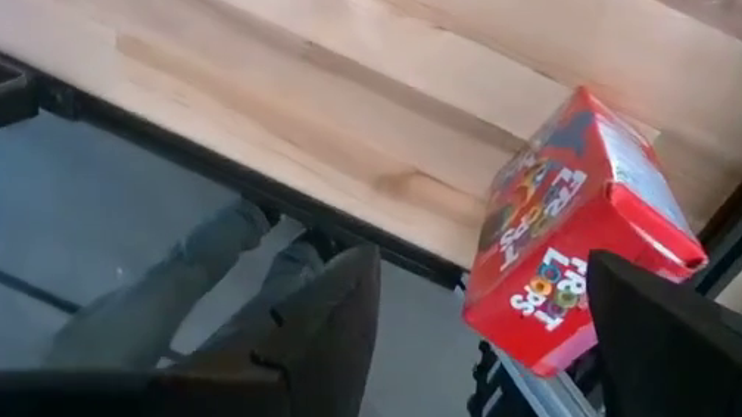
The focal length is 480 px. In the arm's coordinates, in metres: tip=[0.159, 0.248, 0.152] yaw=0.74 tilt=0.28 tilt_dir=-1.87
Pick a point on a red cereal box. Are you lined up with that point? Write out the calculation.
Red cereal box: at (582, 198)
Going straight down, the gripper lands at: (536, 77)
Error right in the picture ≈ 0.023 m
Error up in the picture ≈ -0.007 m
Picture right, in the arm's axes = (cos(yaw), sin(yaw)) = (cos(0.74), sin(0.74)) = (0.738, 0.674)
Picture up, in the arm's axes = (-sin(yaw), cos(yaw)) = (-0.674, 0.738)
Move = error right × picture right + error up × picture up = 0.023 × (0.738, 0.674) + (-0.007) × (-0.674, 0.738) = (0.022, 0.010) m
Goal = tip + move = (0.159, 0.248) + (0.022, 0.010) = (0.181, 0.258) m
Distance to move = √(0.022² + 0.010²) = 0.024 m
Lined up (within 0.02 m)? 0.024 ≥ 0.02, so no
